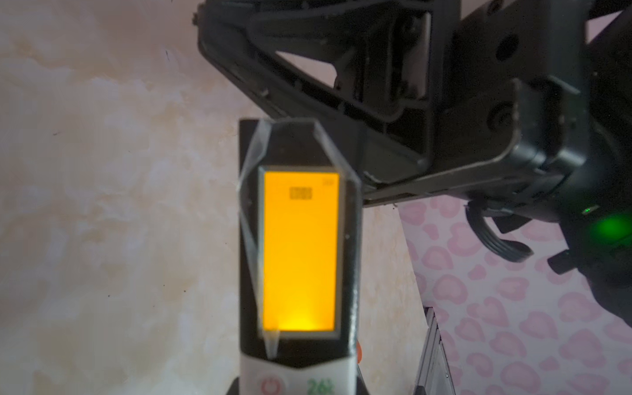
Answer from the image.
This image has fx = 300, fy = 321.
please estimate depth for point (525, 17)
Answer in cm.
about 9.4 cm
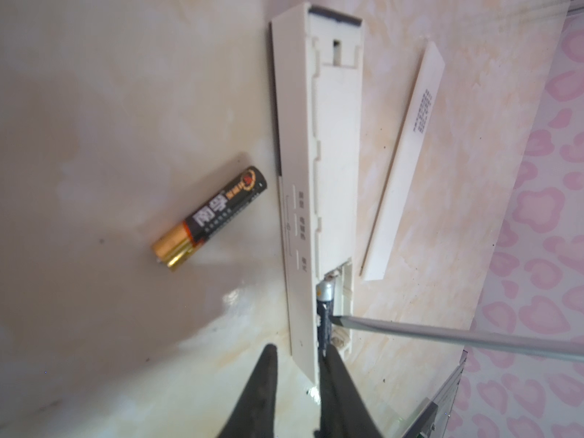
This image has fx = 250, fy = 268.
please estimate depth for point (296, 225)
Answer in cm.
about 10.3 cm
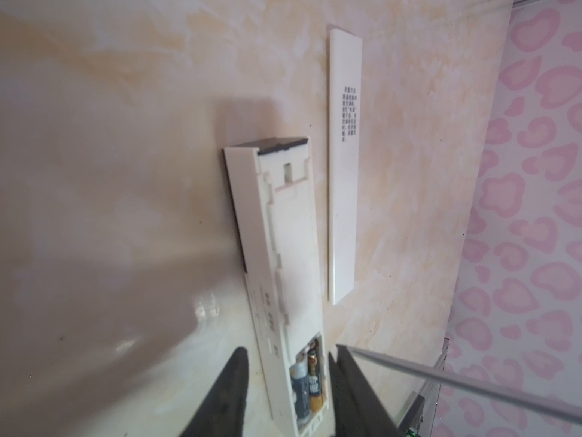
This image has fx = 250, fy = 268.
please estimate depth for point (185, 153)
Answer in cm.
about 8.7 cm
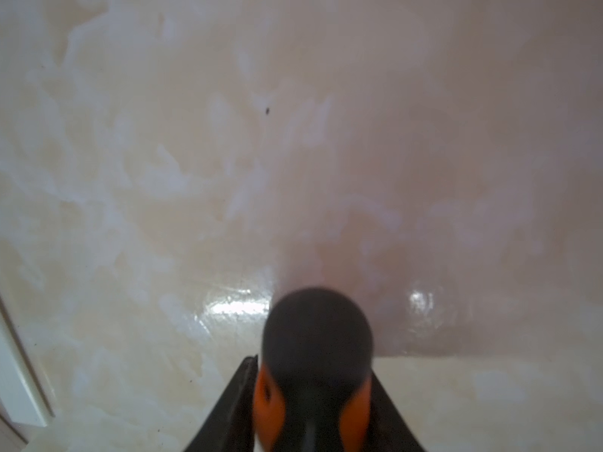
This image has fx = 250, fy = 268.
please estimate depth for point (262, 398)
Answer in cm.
about 7.4 cm
